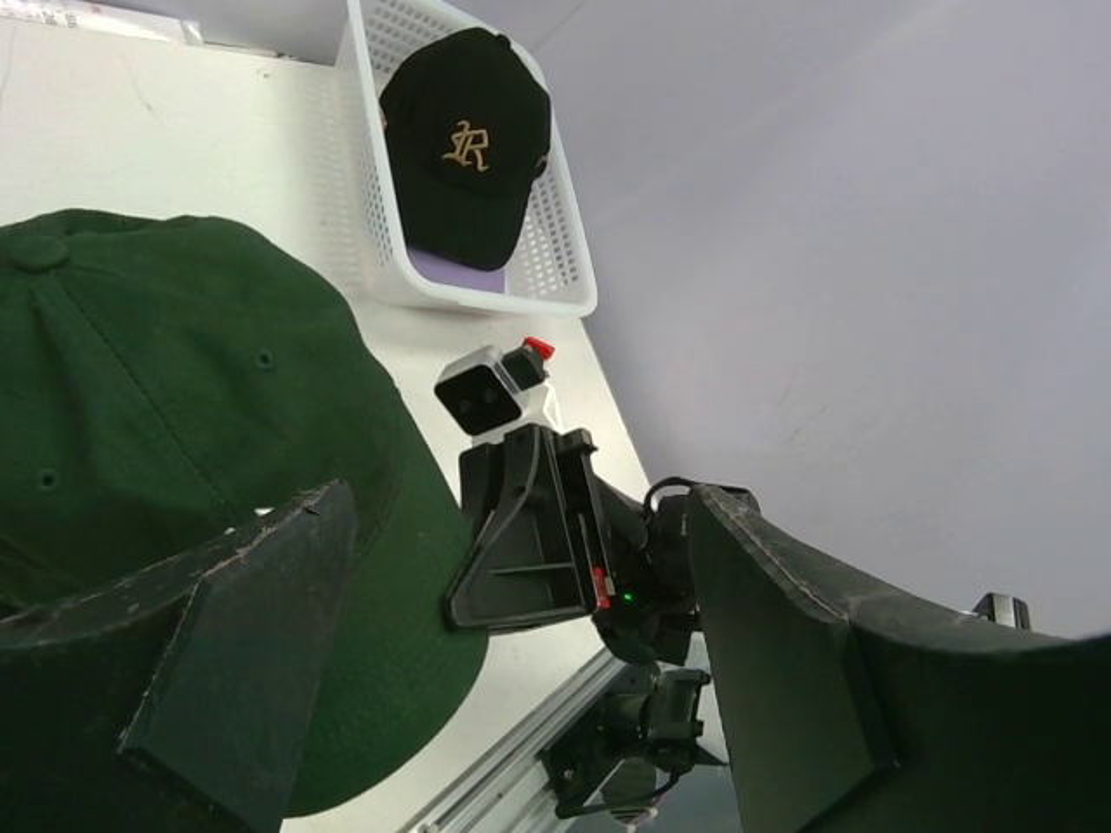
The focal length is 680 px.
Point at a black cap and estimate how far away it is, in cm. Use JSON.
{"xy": [469, 111], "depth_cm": 66.8}
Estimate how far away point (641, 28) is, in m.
0.816
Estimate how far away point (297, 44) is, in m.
0.709
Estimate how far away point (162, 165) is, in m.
0.570
